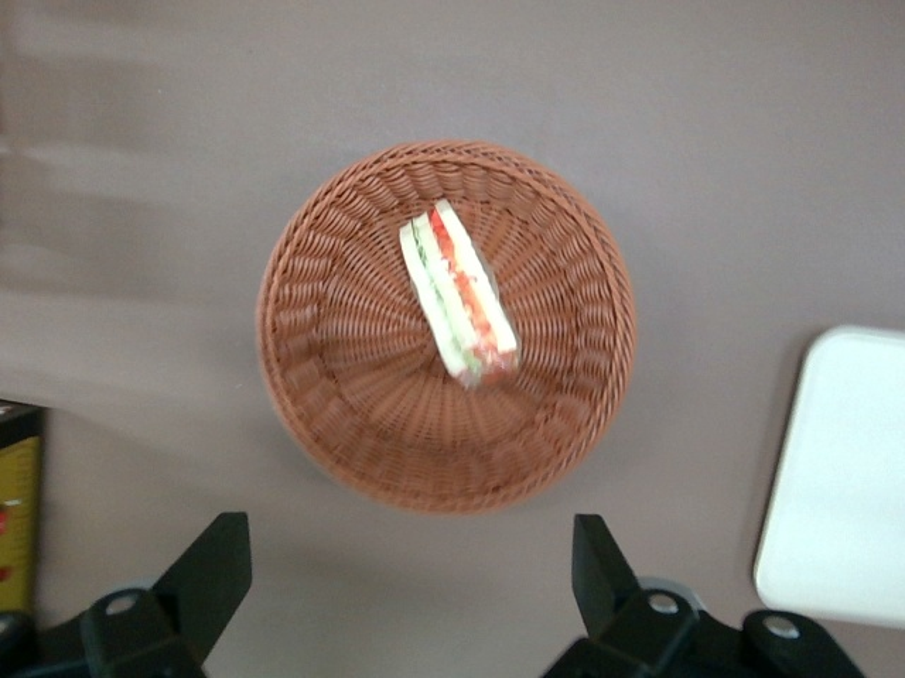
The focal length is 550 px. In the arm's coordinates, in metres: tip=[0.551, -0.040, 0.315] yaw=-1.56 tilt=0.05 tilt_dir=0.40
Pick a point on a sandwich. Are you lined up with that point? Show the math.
Sandwich: pixel (457, 294)
Where the gripper would land: (446, 362)
Error right in the picture ≈ 0.011 m
Error up in the picture ≈ 0.061 m
Picture right, in the arm's axes = (cos(yaw), sin(yaw)) = (cos(-1.56), sin(-1.56)) = (0.011, -1.000)
Picture up, in the arm's axes = (-sin(yaw), cos(yaw)) = (1.000, 0.011)
Move = error right · picture right + error up · picture up = 0.011 · (0.011, -1.000) + 0.061 · (1.000, 0.011) = (0.061, -0.010) m
Goal = tip + move = (0.551, -0.040) + (0.061, -0.010) = (0.612, -0.050) m
Length of the move = √(0.061² + (-0.010)²) = 0.062 m
Lined up (within 0.02 m)? 0.062 ≥ 0.02, so no
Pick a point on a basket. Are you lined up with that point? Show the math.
Basket: pixel (324, 353)
Where the gripper would land: (446, 362)
Error right in the picture ≈ -0.106 m
Error up in the picture ≈ 0.009 m
Picture right, in the arm's axes = (cos(yaw), sin(yaw)) = (cos(-1.56), sin(-1.56)) = (0.011, -1.000)
Picture up, in the arm's axes = (-sin(yaw), cos(yaw)) = (1.000, 0.011)
Move = error right · picture right + error up · picture up = -0.106 · (0.011, -1.000) + 0.009 · (1.000, 0.011) = (0.008, 0.106) m
Goal = tip + move = (0.551, -0.040) + (0.008, 0.106) = (0.559, 0.066) m
Length of the move = √(0.008² + 0.106²) = 0.106 m
Lined up (within 0.02 m)? 0.106 ≥ 0.02, so no
